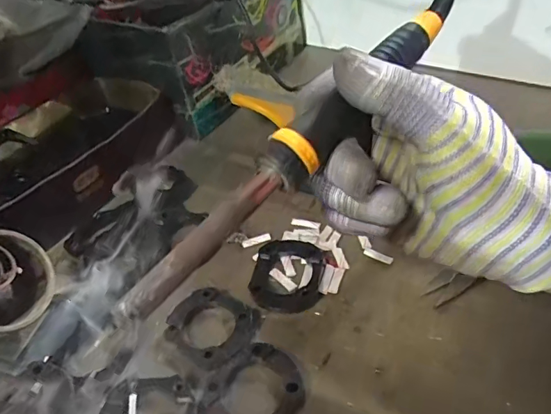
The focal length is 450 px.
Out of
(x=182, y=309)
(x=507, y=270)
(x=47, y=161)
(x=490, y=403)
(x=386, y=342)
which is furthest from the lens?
(x=47, y=161)

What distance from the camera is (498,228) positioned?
0.196m

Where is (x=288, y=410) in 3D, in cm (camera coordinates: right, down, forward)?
(0.8, 12.0, 26.5)

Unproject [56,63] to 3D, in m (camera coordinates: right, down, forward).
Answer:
(-0.220, -0.144, 0.454)

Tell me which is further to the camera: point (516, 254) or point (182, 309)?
point (182, 309)

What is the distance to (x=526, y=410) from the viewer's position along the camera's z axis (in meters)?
0.250

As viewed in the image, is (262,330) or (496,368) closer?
(496,368)

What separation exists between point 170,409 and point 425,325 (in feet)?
0.552

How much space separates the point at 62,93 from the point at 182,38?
14.9 cm

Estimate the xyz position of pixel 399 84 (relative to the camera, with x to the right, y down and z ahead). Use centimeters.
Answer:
(5.0, -5.0, 18.4)

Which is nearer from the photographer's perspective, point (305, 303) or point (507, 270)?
point (507, 270)

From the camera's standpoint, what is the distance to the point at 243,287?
1.131 ft

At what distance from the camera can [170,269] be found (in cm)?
17.5

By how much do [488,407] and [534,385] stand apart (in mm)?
33

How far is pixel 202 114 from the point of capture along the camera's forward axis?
479 mm

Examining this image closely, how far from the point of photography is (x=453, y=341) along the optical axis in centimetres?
28.5

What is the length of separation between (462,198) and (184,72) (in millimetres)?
326

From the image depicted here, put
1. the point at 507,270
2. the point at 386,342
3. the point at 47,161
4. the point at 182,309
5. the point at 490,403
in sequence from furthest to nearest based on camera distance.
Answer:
the point at 47,161 → the point at 182,309 → the point at 386,342 → the point at 490,403 → the point at 507,270

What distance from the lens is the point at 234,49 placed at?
0.478 meters

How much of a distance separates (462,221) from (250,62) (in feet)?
1.222

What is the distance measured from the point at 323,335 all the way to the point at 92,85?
353 millimetres

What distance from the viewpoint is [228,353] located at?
291 millimetres

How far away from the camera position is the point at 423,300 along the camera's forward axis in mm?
306
